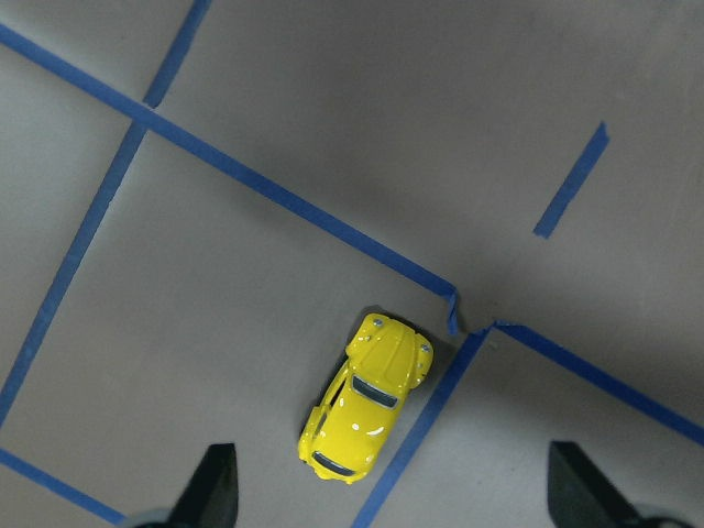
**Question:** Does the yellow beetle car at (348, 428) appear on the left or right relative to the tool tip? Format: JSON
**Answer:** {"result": "left"}

